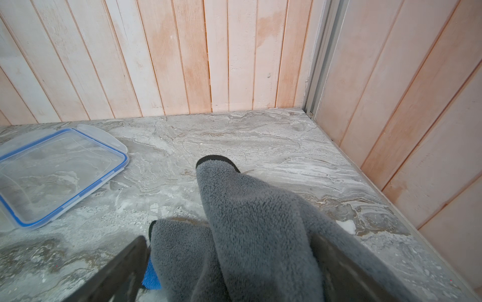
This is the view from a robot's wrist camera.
Input: I'm the arm. In my wrist camera, how far is the grey fleece cloth at pixel (261, 240) above or below where I'm pointing? Roughly is fine.
Output: up: 14 mm
Input: The grey fleece cloth at pixel (261, 240) is on the left or the right of the end effector?
Options: right | left
Output: right
